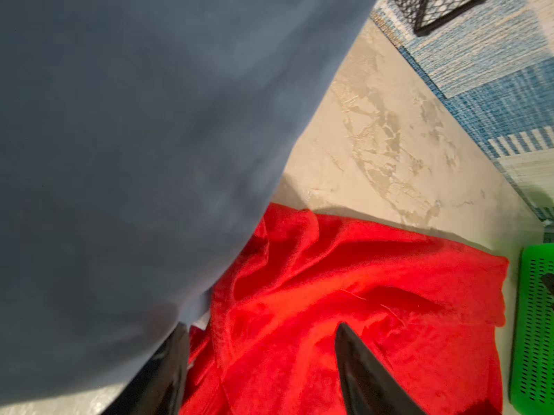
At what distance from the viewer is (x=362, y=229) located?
0.246 meters

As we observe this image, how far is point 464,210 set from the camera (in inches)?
15.72

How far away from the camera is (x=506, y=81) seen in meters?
0.345

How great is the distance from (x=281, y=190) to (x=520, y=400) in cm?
61.4

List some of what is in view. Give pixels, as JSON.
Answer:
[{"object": "slate grey t-shirt", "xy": [104, 162]}]

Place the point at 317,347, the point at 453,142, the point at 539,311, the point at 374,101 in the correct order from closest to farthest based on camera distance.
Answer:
the point at 317,347 → the point at 374,101 → the point at 453,142 → the point at 539,311

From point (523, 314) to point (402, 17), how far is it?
0.566m

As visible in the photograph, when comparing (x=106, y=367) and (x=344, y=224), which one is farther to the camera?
(x=344, y=224)

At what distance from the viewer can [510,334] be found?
497mm

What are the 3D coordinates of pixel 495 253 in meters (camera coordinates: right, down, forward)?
(0.409, 0.080, 0.464)

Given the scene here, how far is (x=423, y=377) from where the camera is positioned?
31.9 centimetres

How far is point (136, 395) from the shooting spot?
2.36 inches

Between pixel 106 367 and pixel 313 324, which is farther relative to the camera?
pixel 313 324

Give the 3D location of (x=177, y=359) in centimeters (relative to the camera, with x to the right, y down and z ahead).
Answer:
(-3.5, 4.9, 7.9)

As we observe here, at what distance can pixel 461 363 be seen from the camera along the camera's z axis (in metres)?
0.370

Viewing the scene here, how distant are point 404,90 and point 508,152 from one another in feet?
1.059

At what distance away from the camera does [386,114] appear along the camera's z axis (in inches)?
11.51

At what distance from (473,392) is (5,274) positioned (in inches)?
22.26
